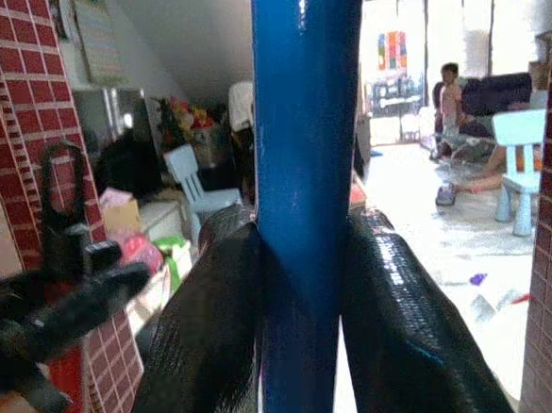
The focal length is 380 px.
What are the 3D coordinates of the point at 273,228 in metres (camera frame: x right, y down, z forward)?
(-0.001, 0.005, 0.080)

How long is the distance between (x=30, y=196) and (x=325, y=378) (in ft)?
2.445

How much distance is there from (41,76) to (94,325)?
0.714m

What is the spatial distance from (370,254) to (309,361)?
0.032 metres

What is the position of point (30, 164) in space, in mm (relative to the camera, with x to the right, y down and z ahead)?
(-437, -75, 679)

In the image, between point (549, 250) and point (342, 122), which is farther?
point (549, 250)

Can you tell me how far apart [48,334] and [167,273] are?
1050 millimetres

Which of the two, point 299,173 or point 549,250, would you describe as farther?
point 549,250

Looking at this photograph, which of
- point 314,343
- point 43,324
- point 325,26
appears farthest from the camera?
point 43,324

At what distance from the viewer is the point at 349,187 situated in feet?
0.260

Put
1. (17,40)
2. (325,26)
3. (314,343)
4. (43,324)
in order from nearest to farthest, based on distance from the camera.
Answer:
1. (325,26)
2. (314,343)
3. (43,324)
4. (17,40)

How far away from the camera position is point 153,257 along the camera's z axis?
1.144m

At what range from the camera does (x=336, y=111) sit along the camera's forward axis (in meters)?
0.071

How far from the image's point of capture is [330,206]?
0.077 m

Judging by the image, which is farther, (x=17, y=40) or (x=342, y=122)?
(x=17, y=40)

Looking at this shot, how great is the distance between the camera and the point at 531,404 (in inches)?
30.76

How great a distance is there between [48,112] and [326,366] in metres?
0.819

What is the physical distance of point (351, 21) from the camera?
0.221ft

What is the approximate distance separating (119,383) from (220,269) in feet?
3.105

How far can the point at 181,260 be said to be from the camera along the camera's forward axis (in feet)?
4.209

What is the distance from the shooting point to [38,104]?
0.714 m

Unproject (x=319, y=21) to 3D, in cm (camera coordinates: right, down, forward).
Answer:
(0.7, -3.1, 6.5)

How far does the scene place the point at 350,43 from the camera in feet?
0.225
